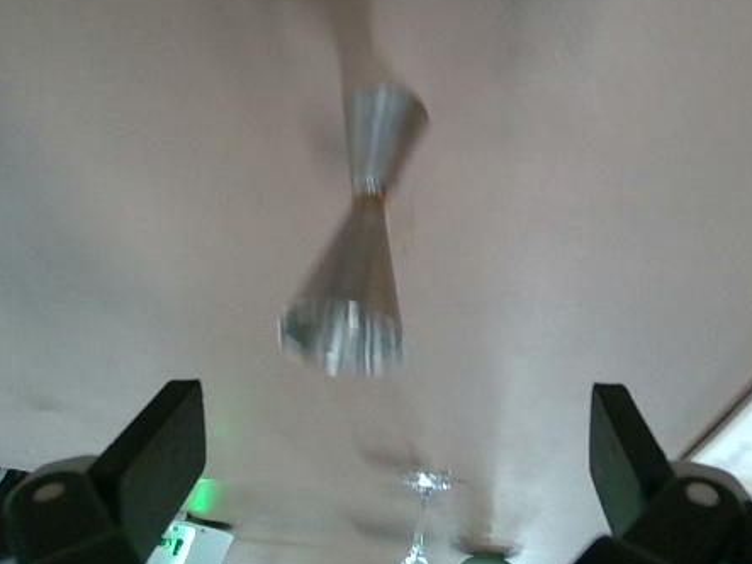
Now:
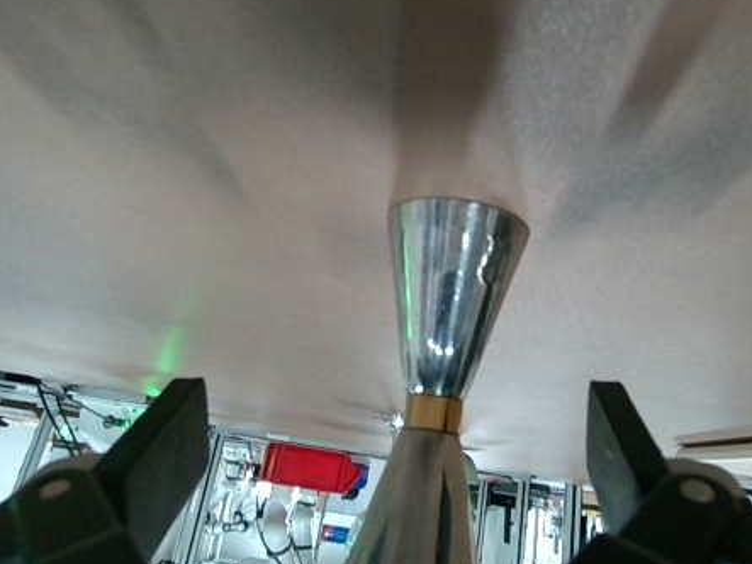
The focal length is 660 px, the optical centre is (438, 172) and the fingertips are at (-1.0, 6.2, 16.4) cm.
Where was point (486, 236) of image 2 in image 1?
[391, 133]
